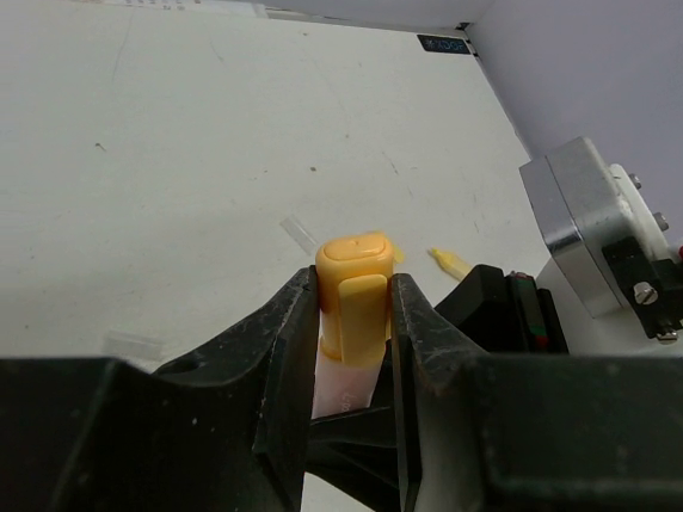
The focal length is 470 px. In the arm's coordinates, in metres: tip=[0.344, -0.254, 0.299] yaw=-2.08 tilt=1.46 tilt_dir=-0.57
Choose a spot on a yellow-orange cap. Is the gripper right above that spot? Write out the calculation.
Yellow-orange cap: pixel (354, 264)
Going straight down, the gripper lands at: (356, 282)
Gap right in the picture ≈ -0.008 m
Gap up in the picture ≈ -0.001 m
Picture right, in the arm's axes = (cos(yaw), sin(yaw)) = (cos(-2.08), sin(-2.08)) = (-0.487, -0.873)
Picture up, in the arm's axes = (-sin(yaw), cos(yaw)) = (0.873, -0.487)
Move = gap right * picture right + gap up * picture up = -0.008 * (-0.487, -0.873) + (-0.001) * (0.873, -0.487) = (0.003, 0.007) m
Goal = tip + move = (0.344, -0.254) + (0.003, 0.007) = (0.347, -0.247) m
Length of the move = sqrt(0.003^2 + 0.007^2) = 0.008 m
Lined up (within 0.02 m)? 0.008 < 0.02, so yes
